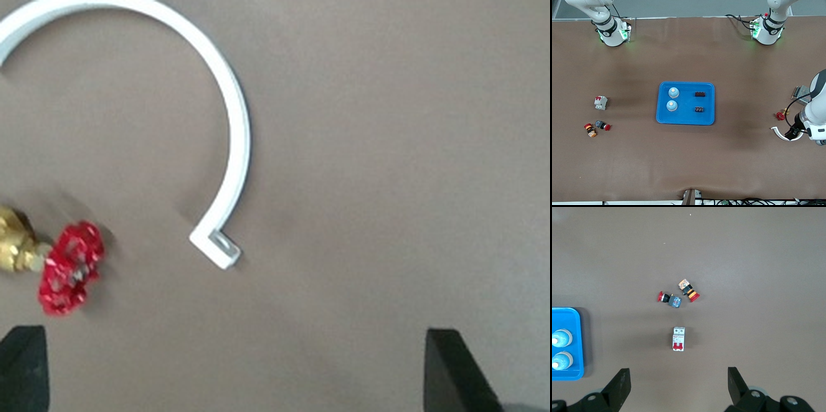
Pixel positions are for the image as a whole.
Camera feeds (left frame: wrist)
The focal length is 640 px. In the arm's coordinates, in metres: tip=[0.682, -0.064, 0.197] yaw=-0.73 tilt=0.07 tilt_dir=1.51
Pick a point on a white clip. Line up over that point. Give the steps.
White clip: at (194, 38)
Spot straight below the gripper: (274, 218)
Gap right in the picture: about -0.040 m
Gap up in the picture: about 0.101 m
Picture right, in the arm's axes = (cos(yaw), sin(yaw)) = (cos(-0.73), sin(-0.73)) = (0.745, -0.667)
Picture up, in the arm's axes = (-sin(yaw), cos(yaw)) = (0.667, 0.745)
Move = gap right * picture right + gap up * picture up = -0.040 * (0.745, -0.667) + 0.101 * (0.667, 0.745) = (0.038, 0.102) m
Goal = tip + move = (0.682, -0.064) + (0.038, 0.102) = (0.720, 0.038) m
Length of the move = sqrt(0.038^2 + 0.102^2) = 0.109 m
Lined up to begin with (within 0.02 m)? 0.109 >= 0.02, so no
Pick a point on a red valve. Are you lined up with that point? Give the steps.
Red valve: at (40, 256)
Spot straight below the gripper: (274, 218)
Gap right in the picture: about -0.125 m
Gap up in the picture: about -0.014 m
Picture right, in the arm's axes = (cos(yaw), sin(yaw)) = (cos(-0.73), sin(-0.73)) = (0.745, -0.667)
Picture up, in the arm's axes = (-sin(yaw), cos(yaw)) = (0.667, 0.745)
Move = gap right * picture right + gap up * picture up = -0.125 * (0.745, -0.667) + (-0.014) * (0.667, 0.745) = (-0.102, 0.073) m
Goal = tip + move = (0.682, -0.064) + (-0.102, 0.073) = (0.580, 0.009) m
Length of the move = sqrt((-0.102)^2 + 0.073^2) = 0.125 m
Lined up (within 0.02 m)? 0.125 >= 0.02, so no
